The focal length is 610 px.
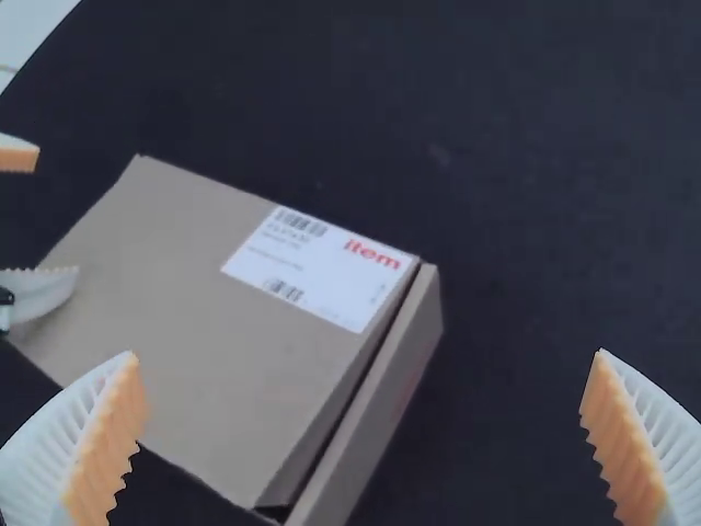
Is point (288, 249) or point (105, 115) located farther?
point (105, 115)

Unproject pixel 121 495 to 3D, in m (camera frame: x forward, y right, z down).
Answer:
(0.324, -0.147, 0.136)

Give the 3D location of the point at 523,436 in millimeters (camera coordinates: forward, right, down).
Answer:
(302, 88, 86)

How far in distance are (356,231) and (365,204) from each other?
0.065ft

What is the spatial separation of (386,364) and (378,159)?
183mm

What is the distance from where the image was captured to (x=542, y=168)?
36.9cm

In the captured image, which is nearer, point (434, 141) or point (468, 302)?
point (468, 302)

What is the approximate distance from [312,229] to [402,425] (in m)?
0.121

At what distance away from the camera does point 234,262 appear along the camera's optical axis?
0.888 ft

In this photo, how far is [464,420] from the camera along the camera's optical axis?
312 mm

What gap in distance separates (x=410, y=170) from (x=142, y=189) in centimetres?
17.0

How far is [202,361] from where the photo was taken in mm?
252

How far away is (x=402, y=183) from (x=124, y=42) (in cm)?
33.3

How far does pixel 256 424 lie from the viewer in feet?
0.773

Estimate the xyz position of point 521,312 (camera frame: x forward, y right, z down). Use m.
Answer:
(0.331, 0.092, 0.021)

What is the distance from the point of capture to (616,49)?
15.86 inches

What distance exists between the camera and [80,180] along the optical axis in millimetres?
436

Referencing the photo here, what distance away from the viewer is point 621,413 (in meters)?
0.108

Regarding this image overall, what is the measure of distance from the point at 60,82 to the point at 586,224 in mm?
491

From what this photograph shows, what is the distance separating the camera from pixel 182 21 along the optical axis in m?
0.500

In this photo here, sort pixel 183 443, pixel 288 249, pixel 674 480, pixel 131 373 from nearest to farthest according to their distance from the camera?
pixel 674 480 → pixel 131 373 → pixel 183 443 → pixel 288 249

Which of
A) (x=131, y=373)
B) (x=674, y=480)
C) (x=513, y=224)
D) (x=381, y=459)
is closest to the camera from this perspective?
(x=674, y=480)

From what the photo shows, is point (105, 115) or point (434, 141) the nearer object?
point (434, 141)
